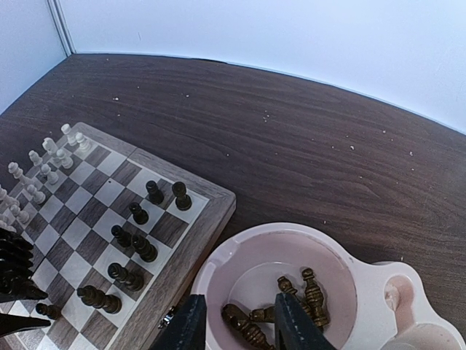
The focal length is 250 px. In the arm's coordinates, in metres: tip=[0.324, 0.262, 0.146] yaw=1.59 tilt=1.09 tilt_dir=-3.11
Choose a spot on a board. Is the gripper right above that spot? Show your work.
Board: pixel (67, 229)
Spot straight below the gripper: (243, 324)
Error right in the picture: about -0.193 m
Error up in the picture: about 0.080 m
Picture right, in the arm's axes = (cos(yaw), sin(yaw)) = (cos(1.59), sin(1.59)) = (-0.019, 1.000)
Picture up, in the arm's axes = (-sin(yaw), cos(yaw)) = (-1.000, -0.019)
Move = error right * picture right + error up * picture up = -0.193 * (-0.019, 1.000) + 0.080 * (-1.000, -0.019) = (-0.076, -0.195) m
Goal = tip + move = (0.324, 0.262) + (-0.076, -0.195) = (0.248, 0.067) m
Distance to move = sqrt((-0.076)^2 + (-0.195)^2) = 0.209 m
Lined up (within 0.02 m)? 0.209 >= 0.02, so no
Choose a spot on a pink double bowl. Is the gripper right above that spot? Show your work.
Pink double bowl: pixel (379, 309)
Spot straight below the gripper: (243, 324)
Error right in the picture: about 0.112 m
Error up in the picture: about -0.003 m
Picture right, in the arm's axes = (cos(yaw), sin(yaw)) = (cos(1.59), sin(1.59)) = (-0.019, 1.000)
Picture up, in the arm's axes = (-sin(yaw), cos(yaw)) = (-1.000, -0.019)
Move = error right * picture right + error up * picture up = 0.112 * (-0.019, 1.000) + (-0.003) * (-1.000, -0.019) = (0.001, 0.112) m
Goal = tip + move = (0.324, 0.262) + (0.001, 0.112) = (0.325, 0.374) m
Distance to move = sqrt(0.001^2 + 0.112^2) = 0.112 m
Lined up (within 0.02 m)? 0.112 >= 0.02, so no
